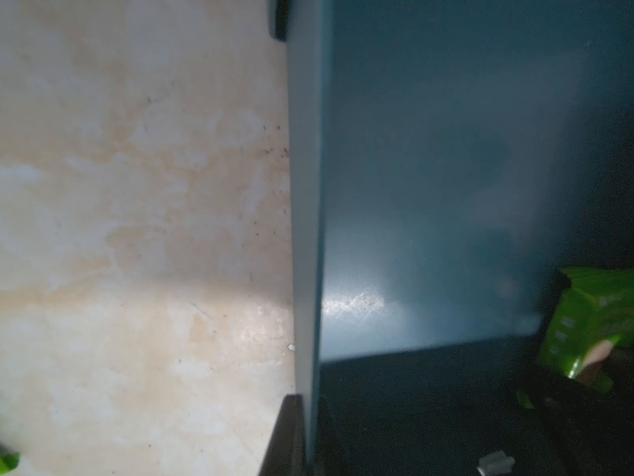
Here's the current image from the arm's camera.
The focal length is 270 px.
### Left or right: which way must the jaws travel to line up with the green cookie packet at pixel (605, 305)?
Right

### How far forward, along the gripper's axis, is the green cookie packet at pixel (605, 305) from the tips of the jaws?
About 0.029 m

